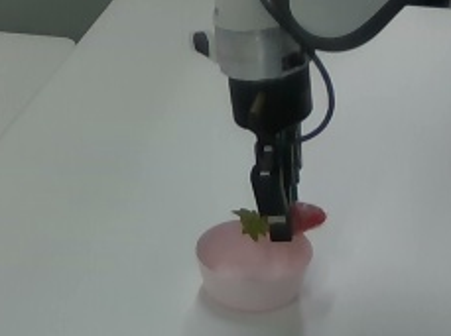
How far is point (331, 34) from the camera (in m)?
0.940
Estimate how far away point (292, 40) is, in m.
1.057
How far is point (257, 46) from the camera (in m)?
1.057
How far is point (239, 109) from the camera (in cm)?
111.5
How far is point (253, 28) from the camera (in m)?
1.053
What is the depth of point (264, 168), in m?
1.109
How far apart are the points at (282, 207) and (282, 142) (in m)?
0.061
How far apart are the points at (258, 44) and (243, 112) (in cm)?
7.6
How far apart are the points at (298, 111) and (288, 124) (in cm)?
1.5
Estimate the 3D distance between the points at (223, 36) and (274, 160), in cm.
12.7
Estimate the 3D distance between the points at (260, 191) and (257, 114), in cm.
7.1
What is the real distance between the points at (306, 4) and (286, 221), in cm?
28.5
